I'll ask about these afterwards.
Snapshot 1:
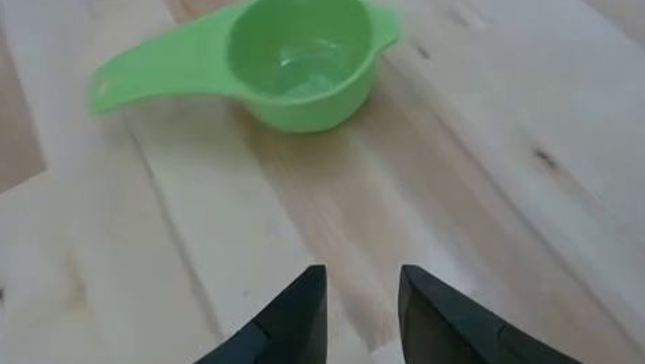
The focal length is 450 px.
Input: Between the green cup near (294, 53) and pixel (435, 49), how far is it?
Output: 67 mm
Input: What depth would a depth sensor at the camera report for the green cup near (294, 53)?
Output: 214 mm
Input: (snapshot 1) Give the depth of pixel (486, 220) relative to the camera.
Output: 173 mm
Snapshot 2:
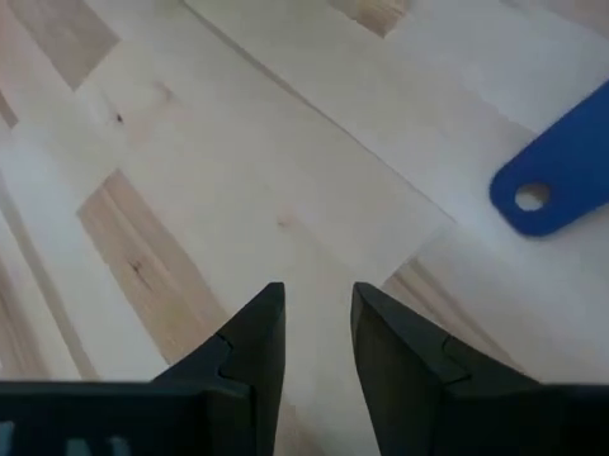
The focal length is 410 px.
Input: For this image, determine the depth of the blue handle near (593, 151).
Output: 136 mm
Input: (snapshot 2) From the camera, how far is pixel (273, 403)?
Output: 79 mm
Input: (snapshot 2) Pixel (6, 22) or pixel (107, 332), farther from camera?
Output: Pixel (6, 22)
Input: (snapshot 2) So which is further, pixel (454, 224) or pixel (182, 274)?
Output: Pixel (182, 274)
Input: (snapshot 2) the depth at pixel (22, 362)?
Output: 215 mm
